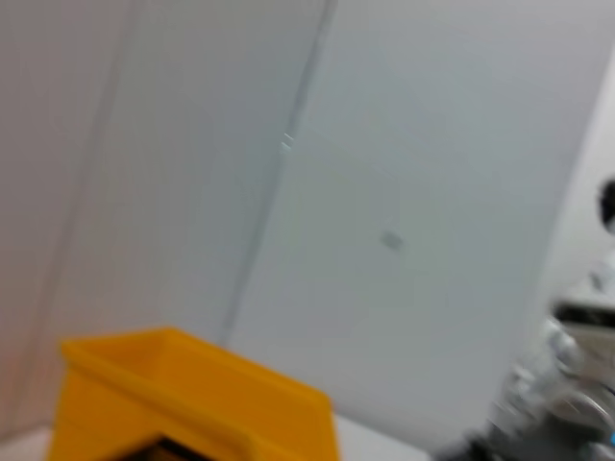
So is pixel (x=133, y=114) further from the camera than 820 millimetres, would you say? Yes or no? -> no
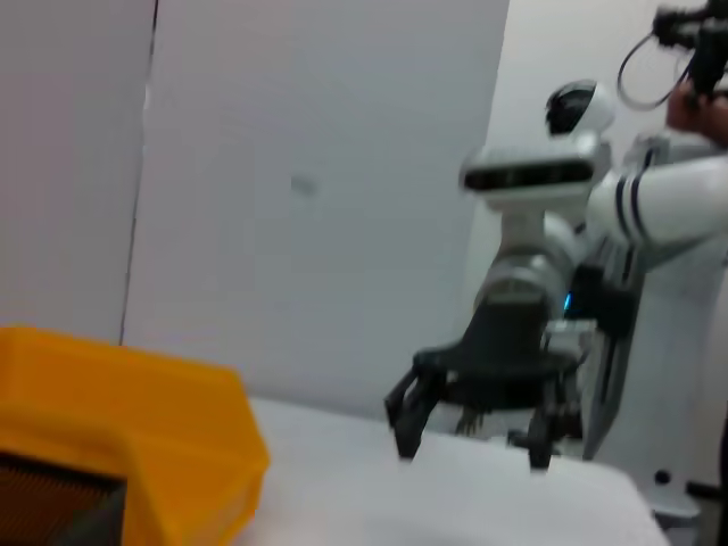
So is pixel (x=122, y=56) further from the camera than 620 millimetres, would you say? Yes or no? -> yes
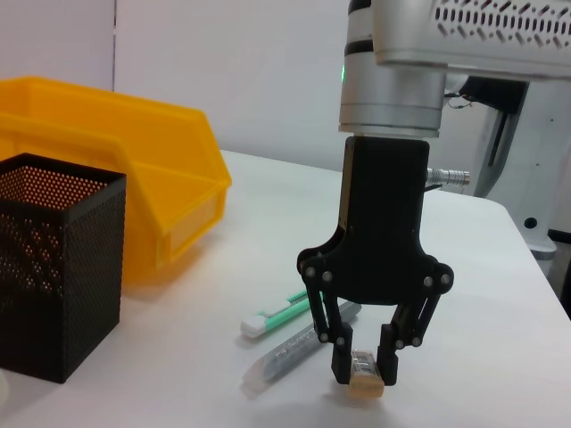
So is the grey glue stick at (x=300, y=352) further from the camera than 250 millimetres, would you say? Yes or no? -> yes
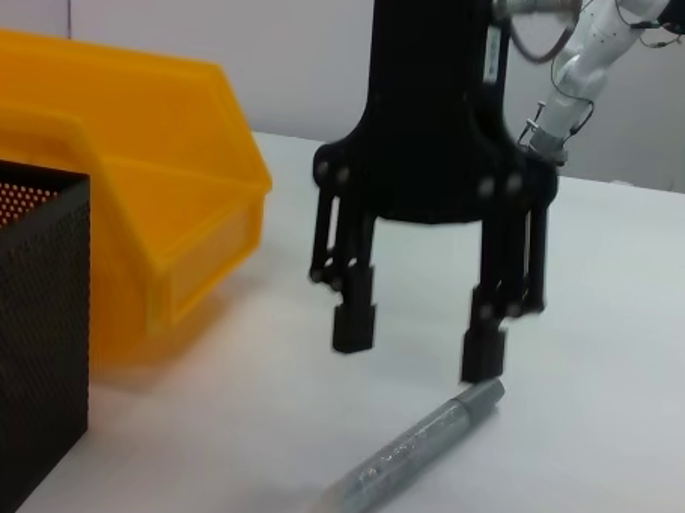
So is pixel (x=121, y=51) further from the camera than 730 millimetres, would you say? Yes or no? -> no
